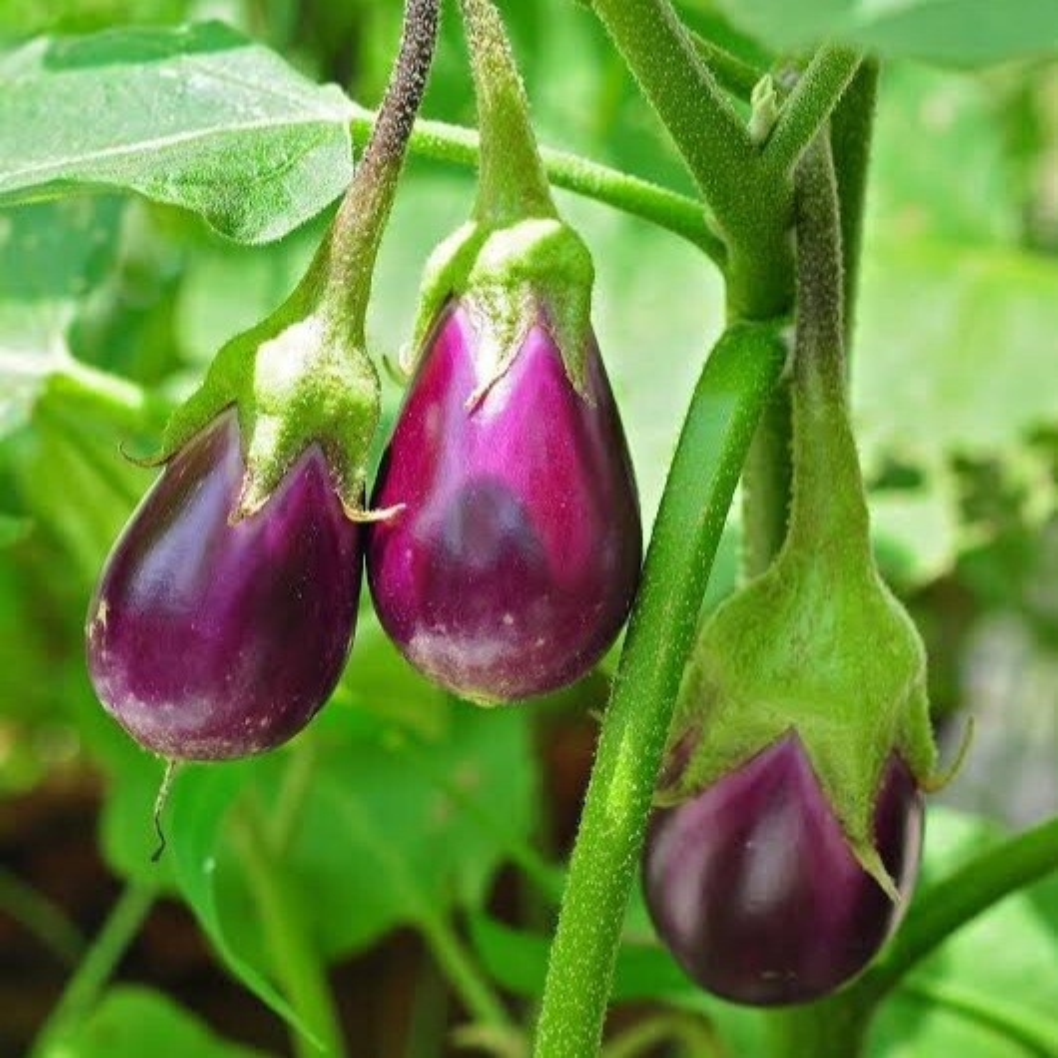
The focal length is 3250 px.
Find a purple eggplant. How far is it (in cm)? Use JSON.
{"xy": [504, 520], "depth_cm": 49.0}
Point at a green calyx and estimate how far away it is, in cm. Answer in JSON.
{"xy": [815, 593], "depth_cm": 55.4}
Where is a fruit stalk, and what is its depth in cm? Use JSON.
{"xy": [821, 380], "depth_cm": 54.7}
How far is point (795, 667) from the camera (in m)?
0.554
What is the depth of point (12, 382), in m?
0.730
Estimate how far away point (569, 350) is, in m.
0.504
